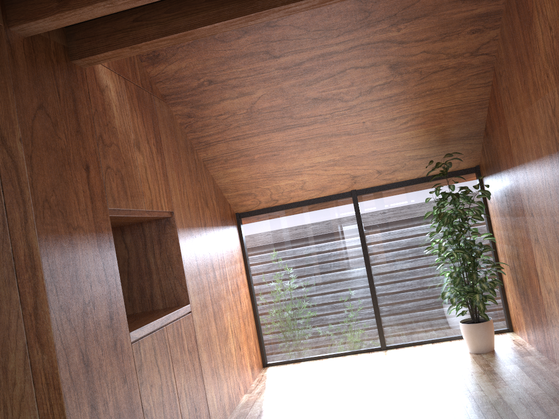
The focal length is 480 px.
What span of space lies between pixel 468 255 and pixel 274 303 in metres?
1.92

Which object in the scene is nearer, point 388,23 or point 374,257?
point 388,23

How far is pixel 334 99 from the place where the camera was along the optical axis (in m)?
3.67

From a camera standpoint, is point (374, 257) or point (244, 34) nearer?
point (244, 34)

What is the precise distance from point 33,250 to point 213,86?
1.95 metres

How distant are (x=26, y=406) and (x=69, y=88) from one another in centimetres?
142

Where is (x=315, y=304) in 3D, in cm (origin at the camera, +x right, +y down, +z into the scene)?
(28, 91, 476)

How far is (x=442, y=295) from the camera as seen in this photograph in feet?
12.8

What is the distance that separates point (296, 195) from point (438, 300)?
1.67 m

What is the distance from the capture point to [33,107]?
2037 mm

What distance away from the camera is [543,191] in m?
3.03

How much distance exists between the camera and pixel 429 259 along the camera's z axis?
459cm

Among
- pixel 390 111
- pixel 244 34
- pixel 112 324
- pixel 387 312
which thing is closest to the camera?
pixel 112 324

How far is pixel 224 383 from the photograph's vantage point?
11.9 ft

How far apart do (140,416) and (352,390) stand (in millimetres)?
1800

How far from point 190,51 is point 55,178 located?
150cm

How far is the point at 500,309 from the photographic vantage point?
448 cm

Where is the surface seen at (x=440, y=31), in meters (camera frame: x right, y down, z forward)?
(1.02, -1.20, 3.23)

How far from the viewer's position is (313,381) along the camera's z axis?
4.08 meters

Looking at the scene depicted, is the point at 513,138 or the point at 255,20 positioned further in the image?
the point at 513,138

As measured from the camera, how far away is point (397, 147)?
13.8 ft

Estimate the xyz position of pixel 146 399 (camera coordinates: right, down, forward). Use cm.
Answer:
(-73, 96, 248)

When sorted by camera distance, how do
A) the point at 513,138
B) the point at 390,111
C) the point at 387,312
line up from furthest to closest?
the point at 387,312
the point at 390,111
the point at 513,138
